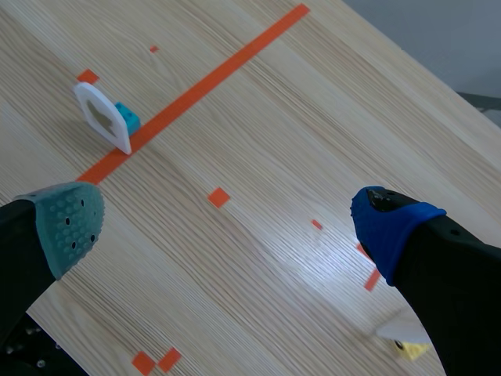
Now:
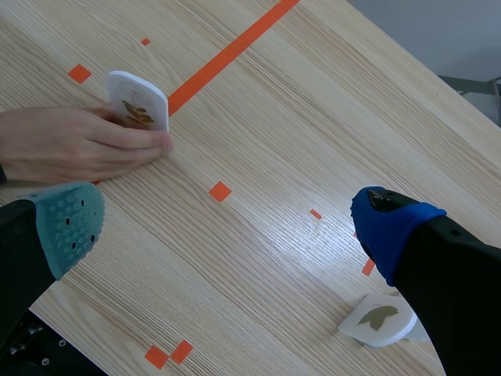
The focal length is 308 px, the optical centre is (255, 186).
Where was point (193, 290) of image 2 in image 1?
[186, 296]
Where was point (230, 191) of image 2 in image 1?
[229, 197]
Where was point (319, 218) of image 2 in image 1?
[321, 228]
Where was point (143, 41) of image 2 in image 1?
[151, 49]
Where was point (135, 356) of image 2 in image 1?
[122, 360]
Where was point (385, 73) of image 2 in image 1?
[395, 83]
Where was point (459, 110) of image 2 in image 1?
[474, 123]
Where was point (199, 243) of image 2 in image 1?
[194, 248]
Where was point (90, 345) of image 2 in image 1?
[77, 347]
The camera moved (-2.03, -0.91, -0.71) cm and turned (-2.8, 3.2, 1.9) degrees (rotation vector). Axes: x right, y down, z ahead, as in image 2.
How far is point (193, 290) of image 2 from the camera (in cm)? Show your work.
In image 1: (186, 296)
Lens distortion: small
Corrected for the turn = (186, 296) rotated by (2.8, -3.2, -1.9) degrees = (172, 283)
Shift in x = 172 − 193 = -21 px
Pixels from centre = 172 − 255 = -83 px
Depth = (focal length × move right − pixels from centre × move ahead) ÷ shift = (308 × (-2.03) − (-83) × (-0.71)) ÷ (-21) = (-625.24 − 58.93) ÷ (-21) = -684.17 ÷ (-21) = 32.6 cm
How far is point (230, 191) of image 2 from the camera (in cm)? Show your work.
In image 1: (229, 197)
Lens distortion: small
Corrected for the turn = (229, 197) rotated by (2.8, -3.2, -1.9) degrees = (212, 183)
Shift in x = 212 − 230 = -18 px
Pixels from centre = 212 − 255 = -43 px
Depth = (focal length × move right − pixels from centre × move ahead) ÷ shift = (308 × (-2.03) − (-43) × (-0.71)) ÷ (-18) = (-625.24 − 30.53) ÷ (-18) = -655.77 ÷ (-18) = 36.4 cm
